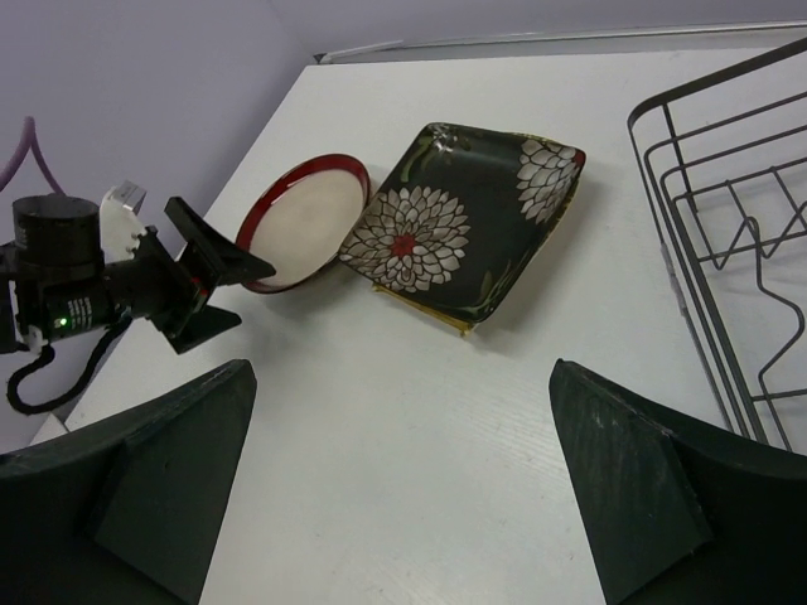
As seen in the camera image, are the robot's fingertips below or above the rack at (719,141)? below
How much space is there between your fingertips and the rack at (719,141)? 41.8 cm
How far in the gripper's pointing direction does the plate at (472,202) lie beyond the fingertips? 30.7 cm
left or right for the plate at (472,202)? right
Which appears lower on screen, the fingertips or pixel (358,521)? pixel (358,521)
